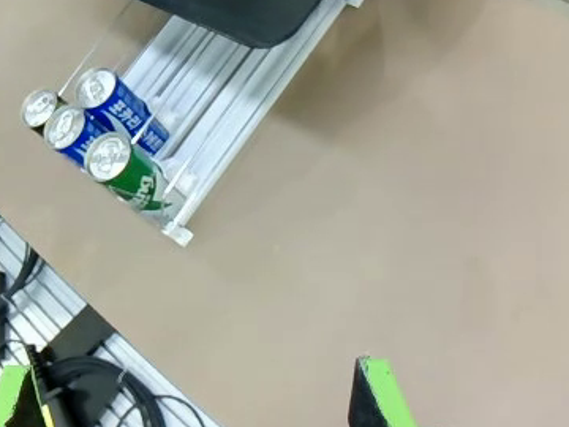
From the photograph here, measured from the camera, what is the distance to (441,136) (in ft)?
1.98

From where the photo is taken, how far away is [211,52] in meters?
0.72

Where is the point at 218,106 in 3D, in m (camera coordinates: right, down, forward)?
(-0.078, -0.129, 0.684)

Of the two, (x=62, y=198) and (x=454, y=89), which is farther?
(x=62, y=198)

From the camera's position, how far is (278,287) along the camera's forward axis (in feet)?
1.96

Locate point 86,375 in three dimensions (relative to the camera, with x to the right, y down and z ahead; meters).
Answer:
(-0.280, 0.236, 0.770)

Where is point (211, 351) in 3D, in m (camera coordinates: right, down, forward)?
(-0.076, 0.147, 0.595)

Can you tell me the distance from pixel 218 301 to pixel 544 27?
1.610 ft

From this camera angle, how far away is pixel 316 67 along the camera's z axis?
67.3cm

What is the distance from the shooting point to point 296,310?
0.58m

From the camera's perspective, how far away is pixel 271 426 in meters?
0.55

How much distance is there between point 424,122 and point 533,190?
140 millimetres

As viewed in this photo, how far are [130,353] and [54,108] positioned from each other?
364mm

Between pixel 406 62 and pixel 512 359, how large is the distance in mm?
347

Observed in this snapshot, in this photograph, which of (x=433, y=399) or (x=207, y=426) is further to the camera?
(x=207, y=426)

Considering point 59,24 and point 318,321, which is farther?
point 59,24

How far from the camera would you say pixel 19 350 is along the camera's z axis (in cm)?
82.9

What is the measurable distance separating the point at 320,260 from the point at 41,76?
523 millimetres

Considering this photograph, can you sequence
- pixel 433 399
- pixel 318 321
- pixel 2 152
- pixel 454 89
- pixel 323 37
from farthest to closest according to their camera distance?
pixel 2 152 → pixel 323 37 → pixel 454 89 → pixel 318 321 → pixel 433 399

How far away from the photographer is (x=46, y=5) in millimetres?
861

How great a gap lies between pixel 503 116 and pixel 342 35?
219 mm

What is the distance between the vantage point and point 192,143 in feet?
2.22

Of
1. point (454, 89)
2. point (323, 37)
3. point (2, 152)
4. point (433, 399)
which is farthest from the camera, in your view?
point (2, 152)
